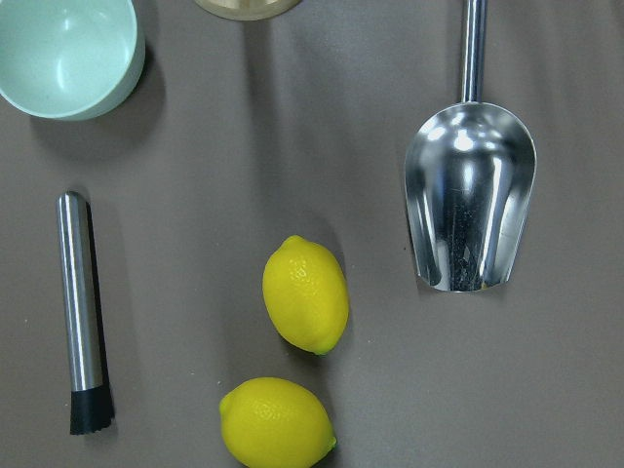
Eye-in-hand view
metal scoop in view ... YES
range to the point at 275,214 ... 39.4 cm
